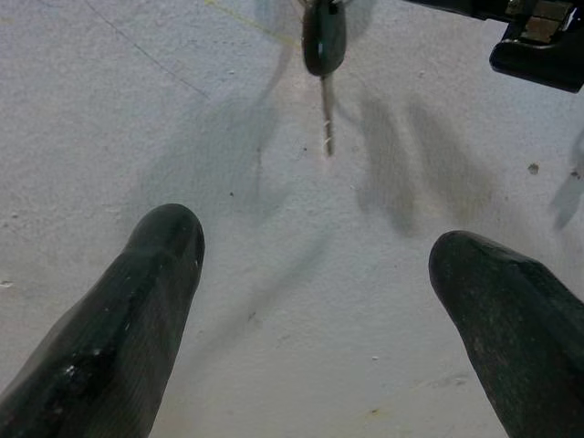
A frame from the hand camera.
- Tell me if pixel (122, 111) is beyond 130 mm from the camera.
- yes
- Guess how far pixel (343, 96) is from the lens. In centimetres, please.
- about 21.7 cm
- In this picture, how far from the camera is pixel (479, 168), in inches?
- about 9.8 in
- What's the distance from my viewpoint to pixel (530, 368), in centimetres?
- about 6.5 cm
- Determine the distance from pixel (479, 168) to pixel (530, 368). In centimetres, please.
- about 21.1 cm
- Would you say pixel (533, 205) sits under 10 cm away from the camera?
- no
